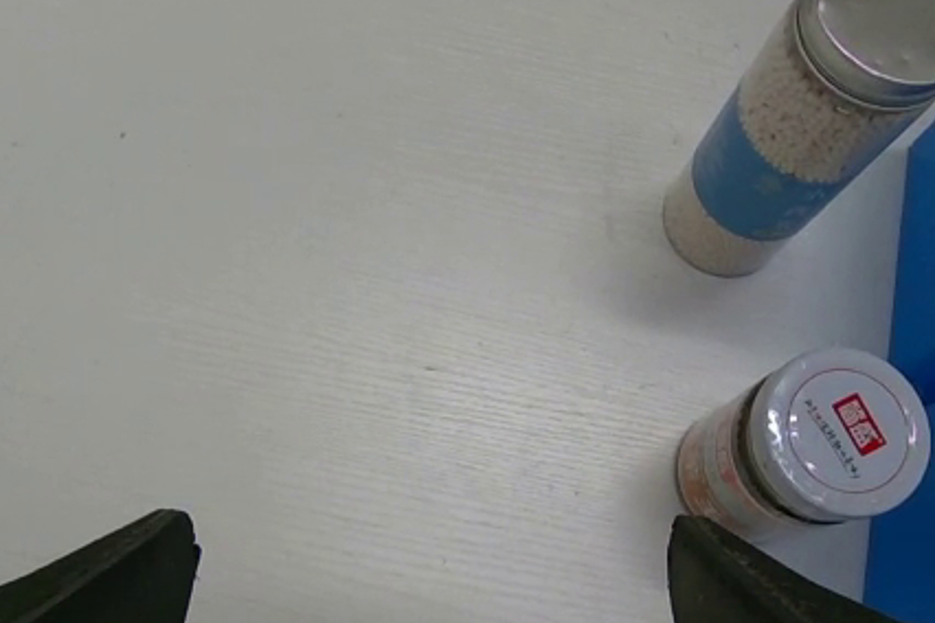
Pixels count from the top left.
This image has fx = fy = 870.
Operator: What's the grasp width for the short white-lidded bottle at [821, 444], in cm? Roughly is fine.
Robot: 6
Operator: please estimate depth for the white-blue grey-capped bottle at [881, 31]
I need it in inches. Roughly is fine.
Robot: 11
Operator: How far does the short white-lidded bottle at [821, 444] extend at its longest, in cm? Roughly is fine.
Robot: 10
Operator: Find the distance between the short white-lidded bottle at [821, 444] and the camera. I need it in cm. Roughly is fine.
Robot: 29
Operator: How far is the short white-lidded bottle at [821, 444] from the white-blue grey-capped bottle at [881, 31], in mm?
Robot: 133
